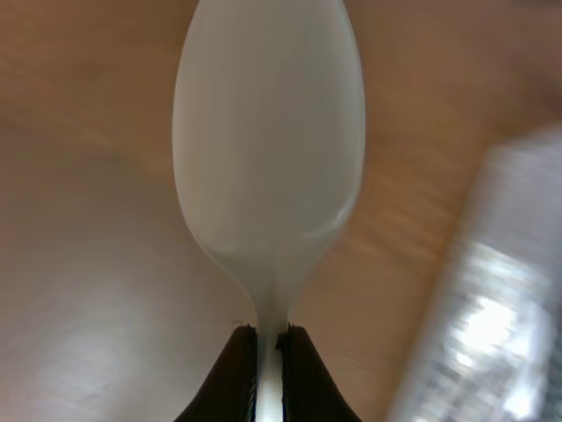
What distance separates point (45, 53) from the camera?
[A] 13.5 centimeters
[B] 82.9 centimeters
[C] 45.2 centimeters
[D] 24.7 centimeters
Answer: [D]
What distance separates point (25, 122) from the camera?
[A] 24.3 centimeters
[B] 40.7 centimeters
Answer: [A]
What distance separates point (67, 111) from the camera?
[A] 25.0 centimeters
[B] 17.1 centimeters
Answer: [A]
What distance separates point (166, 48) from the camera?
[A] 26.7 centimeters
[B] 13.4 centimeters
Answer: [A]
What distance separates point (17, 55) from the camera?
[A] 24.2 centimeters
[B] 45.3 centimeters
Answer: [A]
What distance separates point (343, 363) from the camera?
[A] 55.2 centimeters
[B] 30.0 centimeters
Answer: [B]
